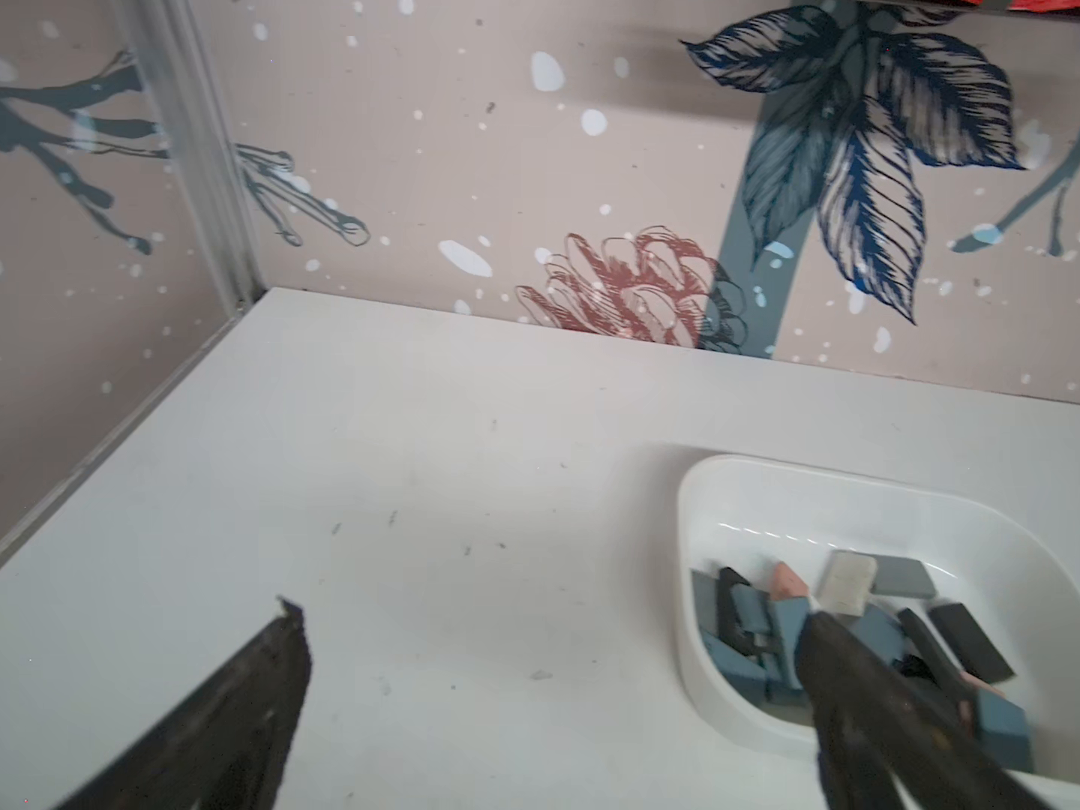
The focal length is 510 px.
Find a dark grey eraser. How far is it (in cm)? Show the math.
Location: (904, 580)
Edge pixels: (876, 574), (932, 579)
Size in the image = sqrt((932 - 876)**2 + (579 - 574)**2) = 56 px
Real size ~ 3.9 cm
Distance from the camera = focal length * real size / size in the image = 510 * 3.9 / 56 = 35.5 cm
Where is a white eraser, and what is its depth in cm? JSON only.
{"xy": [849, 577], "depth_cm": 35.4}
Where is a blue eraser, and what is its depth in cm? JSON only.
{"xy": [1004, 733], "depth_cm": 28.7}
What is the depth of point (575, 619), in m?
0.335
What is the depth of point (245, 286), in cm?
58.5
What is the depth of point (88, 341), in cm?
43.7
